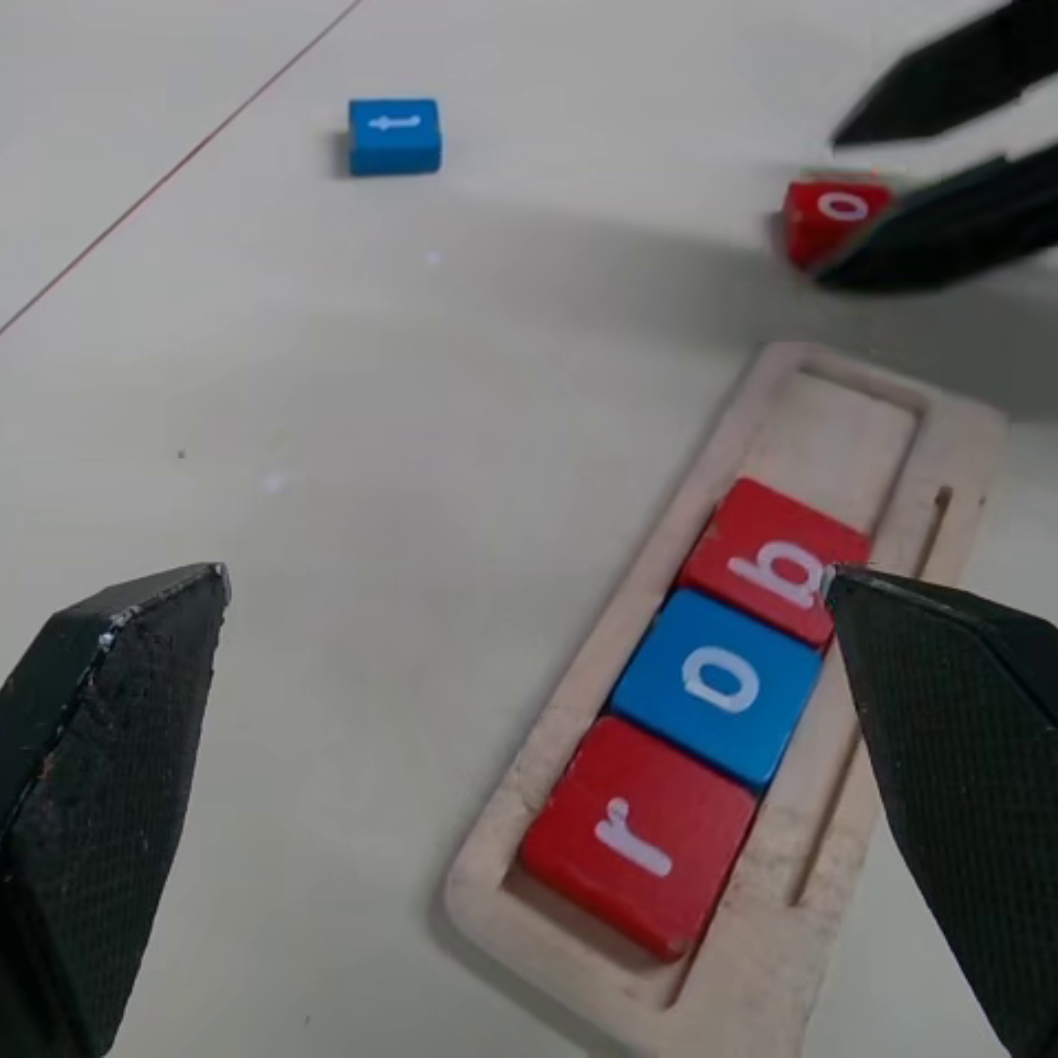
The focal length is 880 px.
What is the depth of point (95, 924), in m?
0.068
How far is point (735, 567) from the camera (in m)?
0.176
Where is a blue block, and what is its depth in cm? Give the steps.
Pixel: (719, 684)
Edge pixels: (641, 647), (795, 724)
Span in pixels = sqrt((795 - 641)^2 + (724 - 647)^2) = 172 px
True span ≈ 3.0 cm
Distance = focal length * true span / span in pixels = 880 * 3.0 / 172 = 15.3 cm
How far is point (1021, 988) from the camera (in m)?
0.067
